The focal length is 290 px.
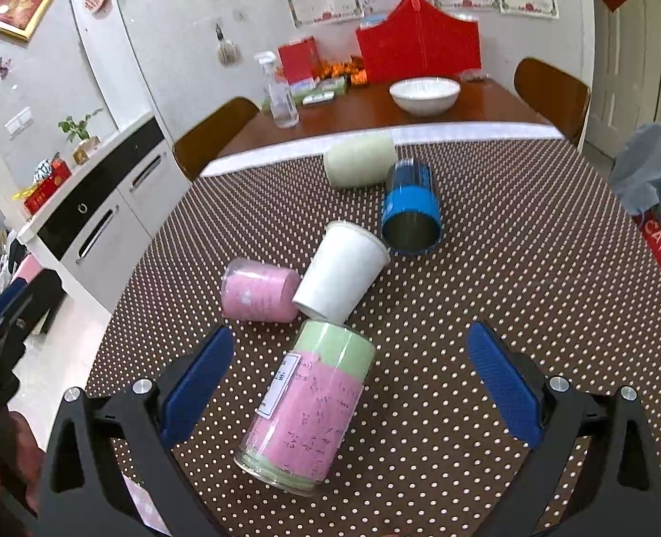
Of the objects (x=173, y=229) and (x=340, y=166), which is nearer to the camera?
(x=340, y=166)

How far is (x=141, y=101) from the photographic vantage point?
1100 mm

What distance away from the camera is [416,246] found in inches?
12.46

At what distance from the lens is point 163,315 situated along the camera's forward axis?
36.7 cm

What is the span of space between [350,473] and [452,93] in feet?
2.22

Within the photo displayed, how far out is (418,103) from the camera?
0.53m

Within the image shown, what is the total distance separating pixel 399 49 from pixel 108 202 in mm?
1290

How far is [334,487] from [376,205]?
34.9 cm

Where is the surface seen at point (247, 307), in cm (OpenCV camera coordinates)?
(-8.4, 3.9, 28.3)

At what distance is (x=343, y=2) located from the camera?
737 mm

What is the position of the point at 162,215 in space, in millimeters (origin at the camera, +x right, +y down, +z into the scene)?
(-870, -252, 1303)

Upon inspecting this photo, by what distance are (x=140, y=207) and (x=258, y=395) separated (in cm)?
129.1

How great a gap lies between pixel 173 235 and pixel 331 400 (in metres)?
0.46

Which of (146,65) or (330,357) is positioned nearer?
(330,357)

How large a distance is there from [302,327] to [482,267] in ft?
0.68

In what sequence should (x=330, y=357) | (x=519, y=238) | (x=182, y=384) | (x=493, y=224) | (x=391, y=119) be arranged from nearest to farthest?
1. (x=182, y=384)
2. (x=330, y=357)
3. (x=519, y=238)
4. (x=493, y=224)
5. (x=391, y=119)

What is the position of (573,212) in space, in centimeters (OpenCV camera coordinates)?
(33.2, -6.9, 28.8)

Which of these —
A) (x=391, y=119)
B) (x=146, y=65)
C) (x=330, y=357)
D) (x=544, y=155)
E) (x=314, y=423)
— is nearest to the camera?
(x=314, y=423)

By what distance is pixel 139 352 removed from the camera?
334 millimetres

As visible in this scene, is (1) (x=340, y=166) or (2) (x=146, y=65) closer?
(1) (x=340, y=166)

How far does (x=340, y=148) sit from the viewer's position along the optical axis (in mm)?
396

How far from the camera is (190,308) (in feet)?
1.20

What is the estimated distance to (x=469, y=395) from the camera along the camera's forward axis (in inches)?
8.33
